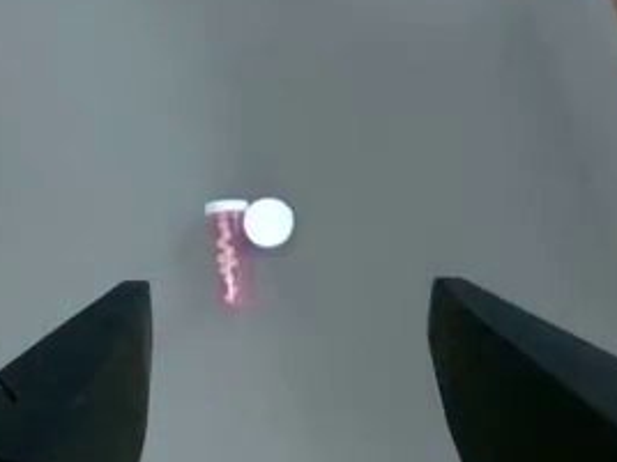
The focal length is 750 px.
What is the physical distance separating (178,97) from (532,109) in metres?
0.225

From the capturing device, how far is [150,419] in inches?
17.26

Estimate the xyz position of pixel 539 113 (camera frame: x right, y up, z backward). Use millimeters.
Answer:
(144, 74, -485)

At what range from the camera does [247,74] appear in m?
0.477

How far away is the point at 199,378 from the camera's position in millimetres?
444

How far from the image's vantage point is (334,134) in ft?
1.556

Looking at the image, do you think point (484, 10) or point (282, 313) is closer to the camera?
point (282, 313)

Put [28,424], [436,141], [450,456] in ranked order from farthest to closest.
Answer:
[436,141] > [450,456] > [28,424]

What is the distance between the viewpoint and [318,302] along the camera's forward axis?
0.456 m

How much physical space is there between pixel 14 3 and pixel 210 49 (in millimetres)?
136

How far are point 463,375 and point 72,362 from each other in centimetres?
5.0

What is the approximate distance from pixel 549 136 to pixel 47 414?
45.8 centimetres

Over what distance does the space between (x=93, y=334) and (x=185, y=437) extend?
374 millimetres

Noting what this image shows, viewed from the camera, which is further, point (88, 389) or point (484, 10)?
point (484, 10)

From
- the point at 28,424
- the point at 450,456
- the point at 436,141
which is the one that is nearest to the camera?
the point at 28,424

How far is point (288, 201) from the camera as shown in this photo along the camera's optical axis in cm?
46.5

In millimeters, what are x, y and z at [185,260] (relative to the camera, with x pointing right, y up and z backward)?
(-76, -18, -455)

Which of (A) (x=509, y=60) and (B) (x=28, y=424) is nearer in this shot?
(B) (x=28, y=424)

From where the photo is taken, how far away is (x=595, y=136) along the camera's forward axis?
48.5cm

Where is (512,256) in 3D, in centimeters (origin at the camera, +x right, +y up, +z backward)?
(12.2, -1.5, -46.9)

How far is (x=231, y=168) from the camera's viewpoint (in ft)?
1.530

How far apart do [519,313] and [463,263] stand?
375mm

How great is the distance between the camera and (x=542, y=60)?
19.32 inches
